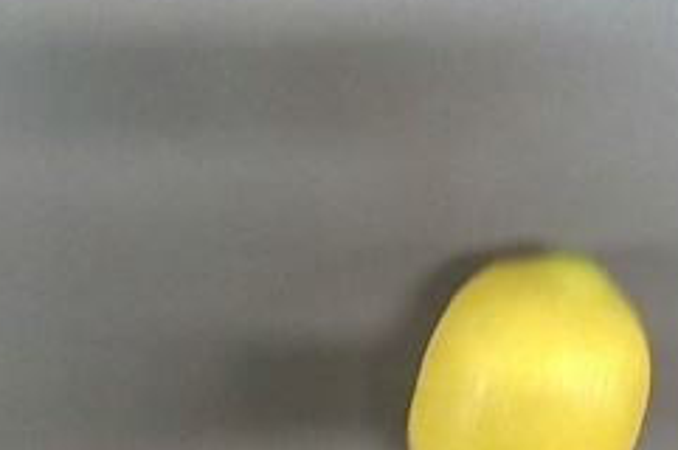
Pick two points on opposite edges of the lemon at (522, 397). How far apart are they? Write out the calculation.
True span ≈ 5.8 cm
Endpoints: (423, 368), (636, 432)
Apparent span = √((636 - 423)² + (432 - 368)²) = 222 px
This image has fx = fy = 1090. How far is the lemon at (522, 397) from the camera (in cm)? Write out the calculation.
Distance from the camera = focal length · true span / apparent span = 1090 · 5.8 / 222 = 28.5 cm
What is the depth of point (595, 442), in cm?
28.1
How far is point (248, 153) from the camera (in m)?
0.308
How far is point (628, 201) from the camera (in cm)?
30.8
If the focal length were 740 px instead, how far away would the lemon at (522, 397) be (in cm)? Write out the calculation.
Distance from the camera = focal length · true span / apparent span = 740 · 5.8 / 222 = 19.3 cm
